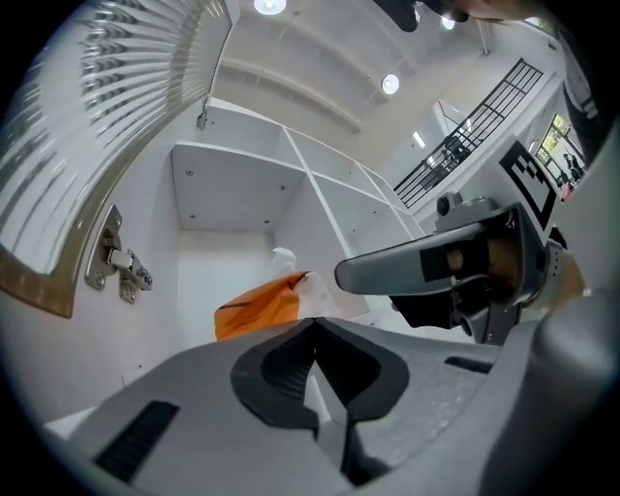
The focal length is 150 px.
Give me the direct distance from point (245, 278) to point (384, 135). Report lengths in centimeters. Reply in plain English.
~504.6 cm
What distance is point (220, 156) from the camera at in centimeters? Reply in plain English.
Roughly 21.6 cm from the viewpoint.
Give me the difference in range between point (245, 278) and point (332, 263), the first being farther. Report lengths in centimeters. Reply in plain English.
Estimated 11.7 cm.
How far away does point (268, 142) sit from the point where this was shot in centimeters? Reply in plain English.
I'd say 48.3 cm.
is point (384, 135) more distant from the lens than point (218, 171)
yes
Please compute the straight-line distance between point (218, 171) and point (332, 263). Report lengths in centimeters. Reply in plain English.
~27.9 cm
